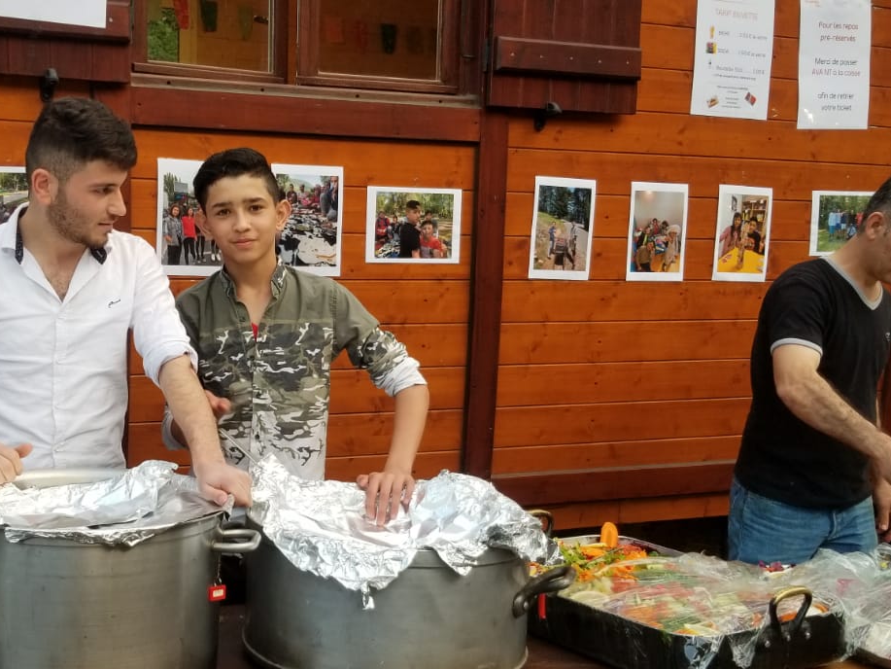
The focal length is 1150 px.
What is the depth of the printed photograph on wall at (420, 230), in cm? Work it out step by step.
Edge pixels: (366, 225), (460, 225)
Physical size ≈ 33.4 cm
Apparent size = 460 − 366 = 94 px
Distance from the camera = focal length × physical size ÷ apparent size = 1150 × 33.4 ÷ 94 = 408.6 cm
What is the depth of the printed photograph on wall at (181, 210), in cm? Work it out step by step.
Edge pixels: (169, 157), (191, 276)
Physical size ≈ 39.9 cm
Apparent size = √((191 − 169)² + (276 − 157)²) = 121 px
Distance from the camera = focal length × physical size ÷ apparent size = 1150 × 39.9 ÷ 121 = 379.2 cm
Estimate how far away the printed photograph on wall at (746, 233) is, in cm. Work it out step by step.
Edge pixels: (745, 186), (738, 282)
Physical size ≈ 39.4 cm
Apparent size = √((745 − 738)² + (282 − 186)²) = 96 px
Distance from the camera = focal length × physical size ÷ apparent size = 1150 × 39.4 ÷ 96 = 472.0 cm
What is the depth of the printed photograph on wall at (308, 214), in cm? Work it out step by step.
Edge pixels: (308, 165), (304, 270)
Physical size ≈ 36.5 cm
Apparent size = √((308 − 304)² + (270 − 165)²) = 105 px
Distance from the camera = focal length × physical size ÷ apparent size = 1150 × 36.5 ÷ 105 = 399.8 cm
